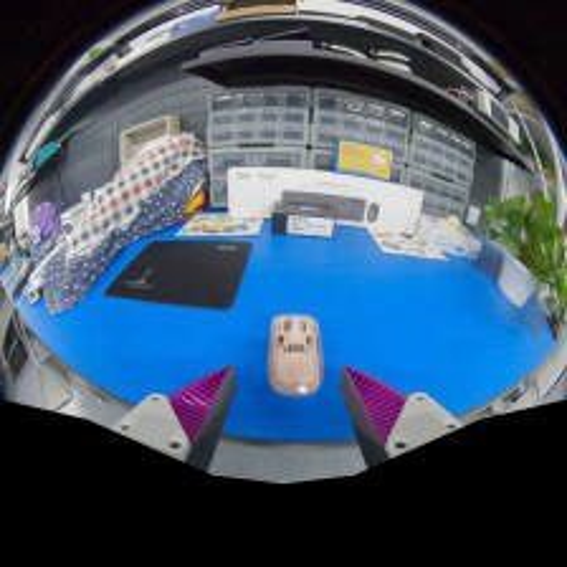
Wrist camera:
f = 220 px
For the mouse seen at x=297, y=348, is its width over 0.04 meters? (Y/N) -> Y
How far is the mouse seen at x=297, y=348 from where the picture was taken? -> approximately 0.234 meters
